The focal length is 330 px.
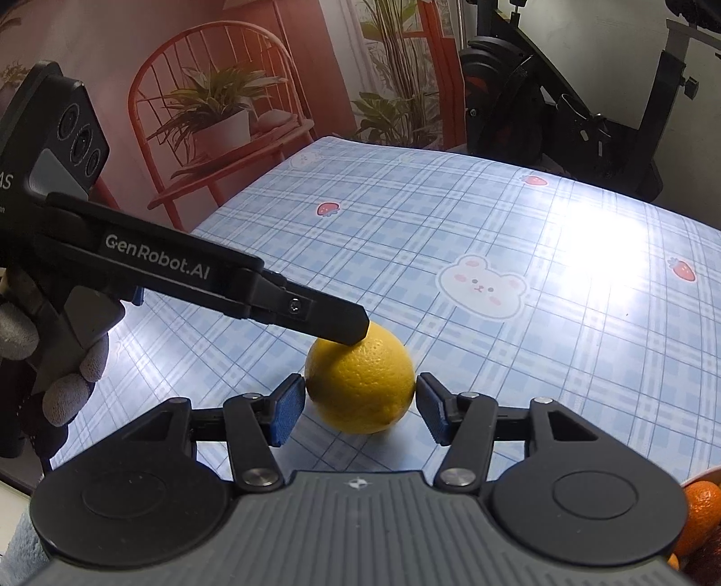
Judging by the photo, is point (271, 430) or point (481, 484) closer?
point (481, 484)

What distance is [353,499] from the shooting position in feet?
0.165

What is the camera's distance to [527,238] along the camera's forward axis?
0.245 m

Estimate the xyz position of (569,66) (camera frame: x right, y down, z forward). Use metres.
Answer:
(0.722, -0.782, 0.771)

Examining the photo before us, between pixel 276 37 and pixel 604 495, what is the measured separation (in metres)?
0.875

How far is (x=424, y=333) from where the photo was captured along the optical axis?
8.24 inches

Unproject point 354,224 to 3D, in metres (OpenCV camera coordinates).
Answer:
(-0.001, -0.068, 0.312)

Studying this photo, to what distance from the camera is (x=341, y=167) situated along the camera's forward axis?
40.9 cm

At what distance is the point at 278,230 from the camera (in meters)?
0.338

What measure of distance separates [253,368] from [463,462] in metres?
0.188

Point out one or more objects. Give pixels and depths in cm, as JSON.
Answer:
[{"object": "lemon", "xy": [361, 383], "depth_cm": 12.5}, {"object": "blue plaid tabletop", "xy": [451, 235], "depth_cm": 26.8}]

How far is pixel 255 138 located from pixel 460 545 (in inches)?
33.33

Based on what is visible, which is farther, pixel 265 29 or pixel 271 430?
pixel 265 29

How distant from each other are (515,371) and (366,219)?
196 mm

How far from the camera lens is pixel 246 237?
34.7 cm

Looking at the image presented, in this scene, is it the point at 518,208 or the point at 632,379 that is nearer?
the point at 632,379

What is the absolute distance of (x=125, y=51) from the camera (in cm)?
44.8

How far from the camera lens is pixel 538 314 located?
0.195 meters
